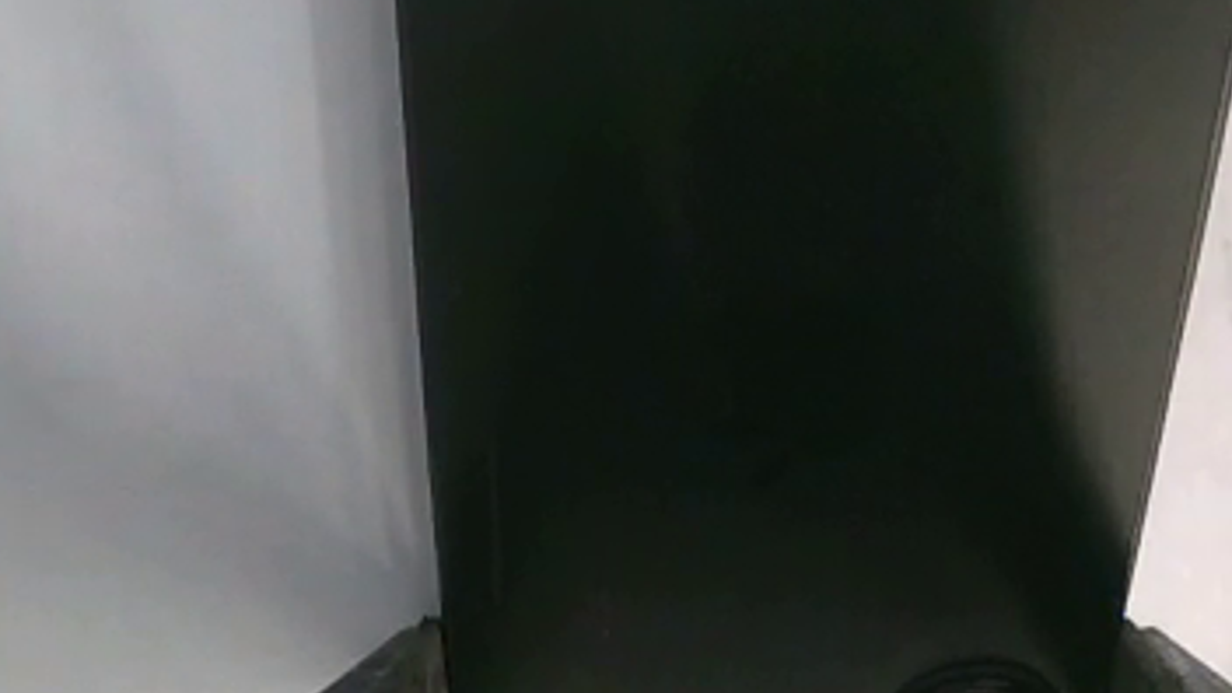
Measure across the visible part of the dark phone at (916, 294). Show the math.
True span ≈ 6.9 cm
Edges: (421, 294), (1184, 294)
Span in pixels = 1184 − 421 = 763 px
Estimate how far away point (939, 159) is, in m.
0.12
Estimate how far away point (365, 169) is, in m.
0.12
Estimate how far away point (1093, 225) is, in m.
0.12
